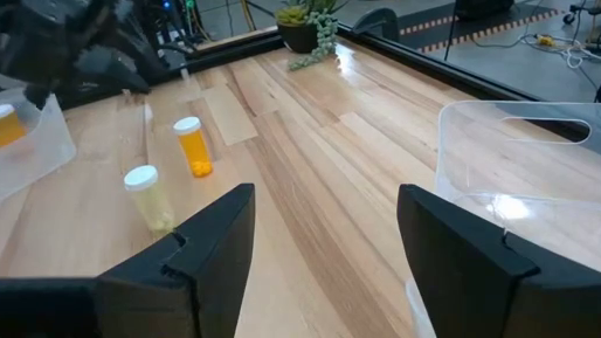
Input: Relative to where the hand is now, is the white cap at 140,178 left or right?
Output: Left.
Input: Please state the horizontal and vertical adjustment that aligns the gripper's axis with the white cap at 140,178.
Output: To center the white cap at 140,178 on the tool axis, the gripper moves 5.3 inches to the left and 3.3 inches down.
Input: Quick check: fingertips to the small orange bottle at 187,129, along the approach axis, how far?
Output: About 10.1 inches along the axis.
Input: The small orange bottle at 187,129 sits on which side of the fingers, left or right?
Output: That's left.
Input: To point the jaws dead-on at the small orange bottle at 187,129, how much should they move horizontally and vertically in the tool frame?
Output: Go 4.6 inches to the left and 2.8 inches down.
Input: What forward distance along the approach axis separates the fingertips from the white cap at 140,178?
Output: Close to 6.9 inches.
